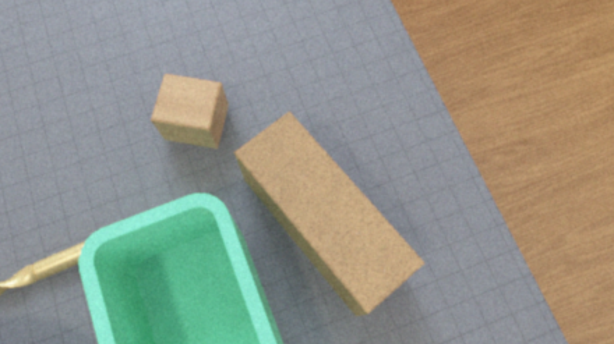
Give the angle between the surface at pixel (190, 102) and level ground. 0°.
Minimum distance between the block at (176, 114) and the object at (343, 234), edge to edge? 0.028 meters.
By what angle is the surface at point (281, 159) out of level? 0°.
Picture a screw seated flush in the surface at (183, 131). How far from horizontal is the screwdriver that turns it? 1°.
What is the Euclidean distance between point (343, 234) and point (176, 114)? 0.123 meters.
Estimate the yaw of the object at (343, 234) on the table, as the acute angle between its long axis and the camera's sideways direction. 50°.
